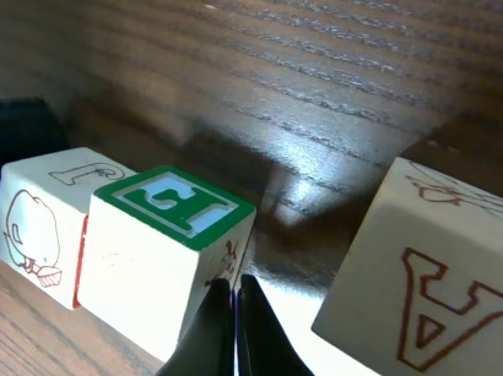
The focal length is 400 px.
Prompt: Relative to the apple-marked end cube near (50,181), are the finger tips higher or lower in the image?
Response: lower

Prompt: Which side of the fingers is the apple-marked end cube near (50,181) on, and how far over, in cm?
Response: left 5 cm

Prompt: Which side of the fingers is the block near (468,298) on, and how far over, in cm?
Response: right 3 cm

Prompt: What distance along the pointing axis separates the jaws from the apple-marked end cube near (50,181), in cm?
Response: about 2 cm

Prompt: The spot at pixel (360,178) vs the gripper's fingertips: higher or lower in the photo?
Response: higher

